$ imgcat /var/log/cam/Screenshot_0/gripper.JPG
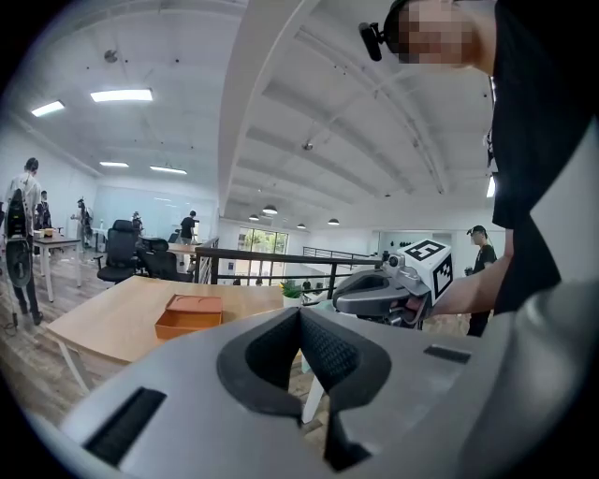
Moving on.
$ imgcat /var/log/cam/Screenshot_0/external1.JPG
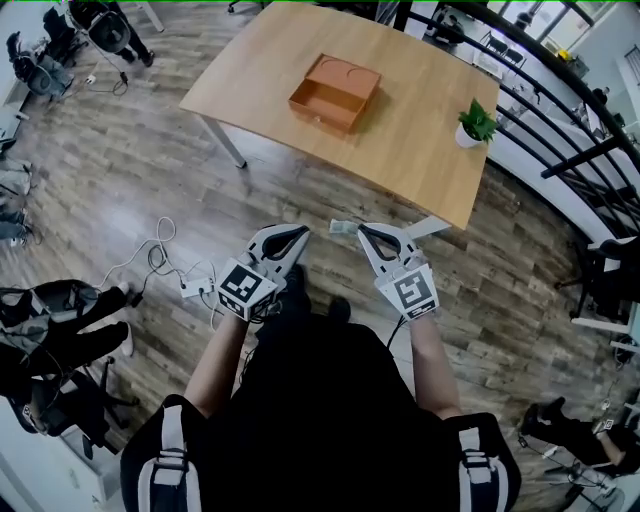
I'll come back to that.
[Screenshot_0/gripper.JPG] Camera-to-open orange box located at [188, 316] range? 0.46 m
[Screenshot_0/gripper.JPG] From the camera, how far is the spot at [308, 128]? 2.81 m
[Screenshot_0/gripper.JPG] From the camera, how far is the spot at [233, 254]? 1.19 m
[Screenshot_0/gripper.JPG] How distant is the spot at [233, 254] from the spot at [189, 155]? 5.07 m
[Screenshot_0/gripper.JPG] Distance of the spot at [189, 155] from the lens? 3.70 m
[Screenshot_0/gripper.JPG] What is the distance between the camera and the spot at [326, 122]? 2.37 m
